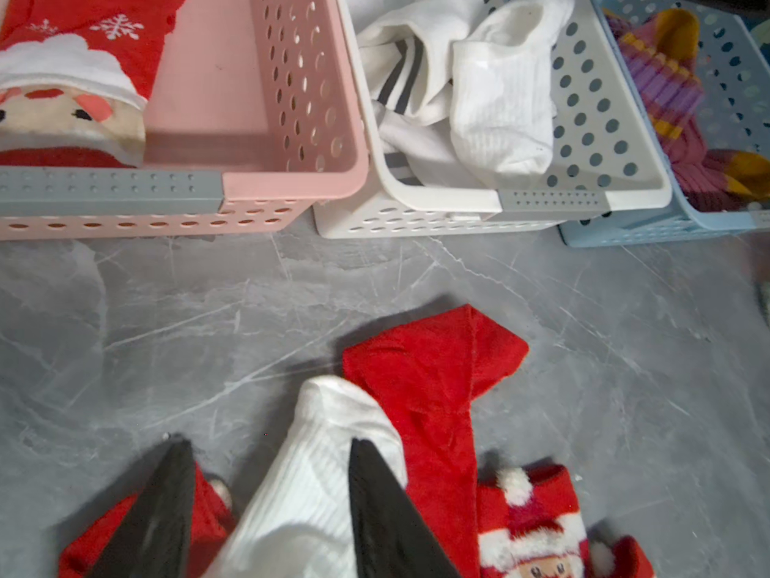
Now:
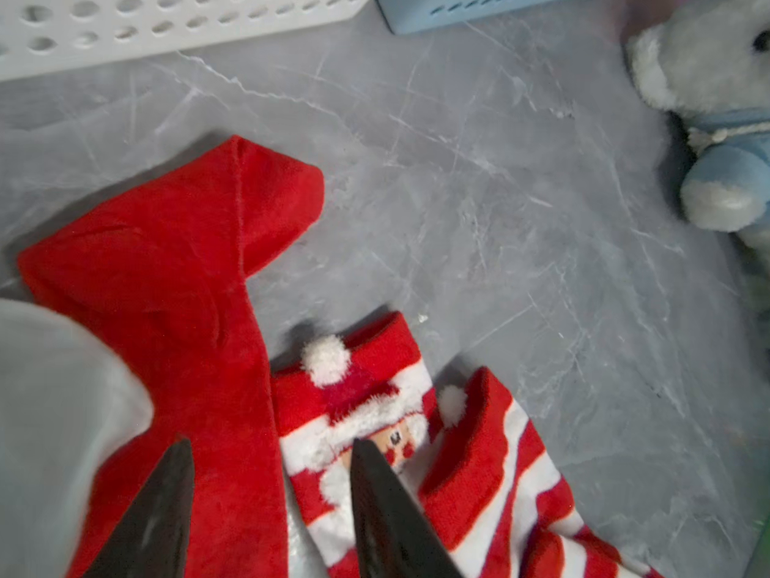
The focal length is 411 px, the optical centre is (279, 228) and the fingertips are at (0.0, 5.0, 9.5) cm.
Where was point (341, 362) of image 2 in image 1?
[526, 491]
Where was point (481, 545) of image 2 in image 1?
out of view
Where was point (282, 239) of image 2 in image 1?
[488, 384]
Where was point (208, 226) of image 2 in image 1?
[451, 364]
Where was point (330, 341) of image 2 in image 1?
[519, 472]
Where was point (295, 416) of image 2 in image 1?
[488, 520]
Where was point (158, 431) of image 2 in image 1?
[407, 497]
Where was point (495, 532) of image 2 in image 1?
out of view
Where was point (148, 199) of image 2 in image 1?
[417, 335]
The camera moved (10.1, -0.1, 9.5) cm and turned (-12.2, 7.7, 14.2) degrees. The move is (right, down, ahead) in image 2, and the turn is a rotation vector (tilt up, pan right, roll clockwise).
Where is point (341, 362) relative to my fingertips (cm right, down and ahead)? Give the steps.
Match in image 1: (526, 491)
Lens distortion: small
Without the rotation = (526, 491) rotated by (12.2, -7.7, -14.2) degrees = (477, 319)
Parallax in x = 477 − 341 = 136 px
Pixels from centre = 477 − 279 = 198 px
Depth = (focal length × move right − pixels from centre × move ahead) ÷ parallax = (411 × 10.1 − 198 × 9.5) ÷ 136 = (4151.1 − 1881) ÷ 136 = 2270.1 ÷ 136 = 16.7 cm
Right of the camera ≈ 2.5 cm
Down from the camera ≈ 5.1 cm
Offset = (right, down, depth) − fingertips = (2.5, 5.1, 16.7) − (0.0, 5.0, 9.5) = (2.5, 0.1, 7.2) cm
Between the fingers? no
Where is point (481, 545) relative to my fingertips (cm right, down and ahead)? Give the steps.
Match in image 1: out of view, so can't triangulate
Depth ≈ 16.7 cm
Right of the camera ≈ 8.3 cm
Down from the camera ≈ 12.1 cm
Offset = (right, down, depth) − fingertips = (8.3, 12.1, 16.7) − (0.0, 5.0, 9.5) = (8.3, 7.1, 7.2) cm
Between the fingers? no
